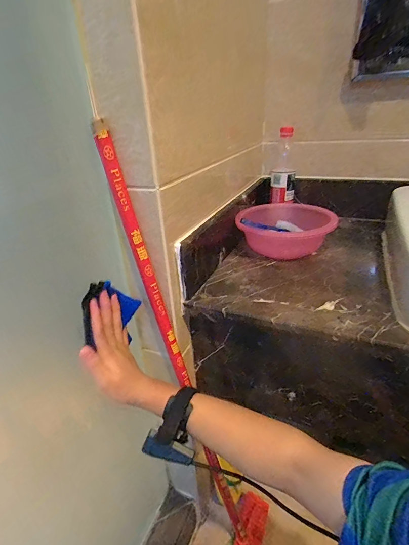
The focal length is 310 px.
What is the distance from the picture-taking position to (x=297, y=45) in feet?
2.387

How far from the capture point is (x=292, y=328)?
44.6 centimetres

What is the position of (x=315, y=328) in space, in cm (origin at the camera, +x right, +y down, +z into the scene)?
(15.5, 7.8, 43.6)

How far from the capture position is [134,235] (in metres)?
0.435

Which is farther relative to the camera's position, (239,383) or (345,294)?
(239,383)

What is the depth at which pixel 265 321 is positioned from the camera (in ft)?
1.510

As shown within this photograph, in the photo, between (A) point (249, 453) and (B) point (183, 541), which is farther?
(B) point (183, 541)

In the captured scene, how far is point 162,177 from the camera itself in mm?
420

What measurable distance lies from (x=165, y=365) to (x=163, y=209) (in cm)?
29.2

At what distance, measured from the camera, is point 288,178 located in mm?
784

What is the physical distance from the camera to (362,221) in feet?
2.648

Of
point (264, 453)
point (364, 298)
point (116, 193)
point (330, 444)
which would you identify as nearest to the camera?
point (264, 453)

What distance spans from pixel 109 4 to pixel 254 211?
0.420m

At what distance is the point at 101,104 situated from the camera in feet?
1.274

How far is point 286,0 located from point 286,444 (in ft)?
2.860

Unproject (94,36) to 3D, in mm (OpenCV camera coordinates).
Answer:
(-125, -267, 352)

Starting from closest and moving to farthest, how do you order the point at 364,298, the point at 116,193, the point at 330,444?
1. the point at 116,193
2. the point at 364,298
3. the point at 330,444

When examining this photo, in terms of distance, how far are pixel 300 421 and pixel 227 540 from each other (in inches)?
17.02

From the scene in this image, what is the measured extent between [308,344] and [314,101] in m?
0.619

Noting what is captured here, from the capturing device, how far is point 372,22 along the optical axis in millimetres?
657

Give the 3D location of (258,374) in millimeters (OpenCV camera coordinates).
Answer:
(96, 181, 551)

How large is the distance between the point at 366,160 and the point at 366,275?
0.397m
